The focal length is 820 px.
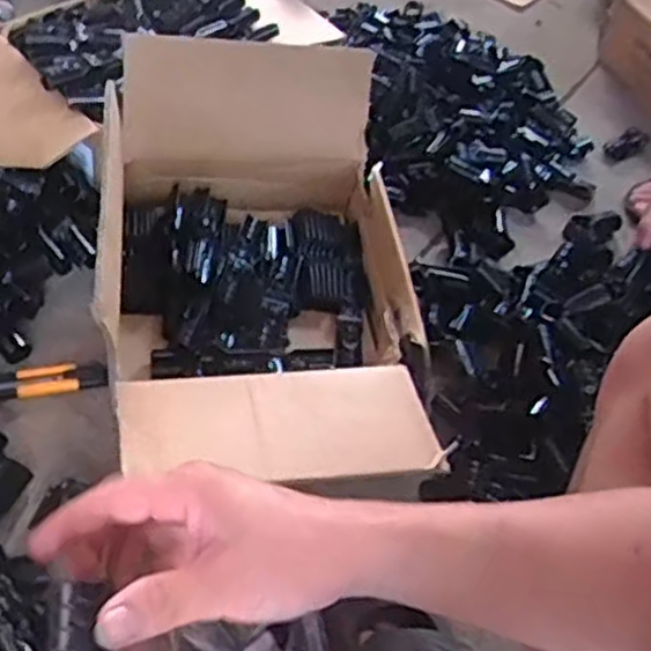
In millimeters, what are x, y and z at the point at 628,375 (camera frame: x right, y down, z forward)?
(231, 36, 659)

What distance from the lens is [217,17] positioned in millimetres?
1147

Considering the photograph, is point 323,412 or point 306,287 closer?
point 323,412

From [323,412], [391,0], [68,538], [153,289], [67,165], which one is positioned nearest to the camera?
[68,538]

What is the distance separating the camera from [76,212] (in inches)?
39.13

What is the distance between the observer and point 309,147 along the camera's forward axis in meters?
0.998

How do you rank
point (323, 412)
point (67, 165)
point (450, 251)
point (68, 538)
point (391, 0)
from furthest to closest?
point (391, 0) → point (450, 251) → point (67, 165) → point (323, 412) → point (68, 538)

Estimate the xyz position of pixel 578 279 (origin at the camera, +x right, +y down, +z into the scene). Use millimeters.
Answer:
(323, -62, 1088)

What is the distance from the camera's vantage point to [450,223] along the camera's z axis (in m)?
1.181

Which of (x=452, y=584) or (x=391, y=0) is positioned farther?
(x=391, y=0)

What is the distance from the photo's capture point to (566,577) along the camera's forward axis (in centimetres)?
44.1

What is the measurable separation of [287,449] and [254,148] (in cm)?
40.3

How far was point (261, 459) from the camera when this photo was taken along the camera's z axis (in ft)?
2.475

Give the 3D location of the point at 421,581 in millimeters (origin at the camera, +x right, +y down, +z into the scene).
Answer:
(46, 125, 424)

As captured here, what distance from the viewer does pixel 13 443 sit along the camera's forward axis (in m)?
0.861

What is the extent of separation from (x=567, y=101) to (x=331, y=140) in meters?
0.597

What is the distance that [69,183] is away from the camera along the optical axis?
3.421 feet

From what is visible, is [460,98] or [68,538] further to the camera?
[460,98]

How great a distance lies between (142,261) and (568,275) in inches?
21.56

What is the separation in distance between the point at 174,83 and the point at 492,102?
1.876 feet

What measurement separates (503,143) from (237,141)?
0.447m

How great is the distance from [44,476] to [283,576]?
1.738 ft

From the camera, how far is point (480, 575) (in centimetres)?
43.4
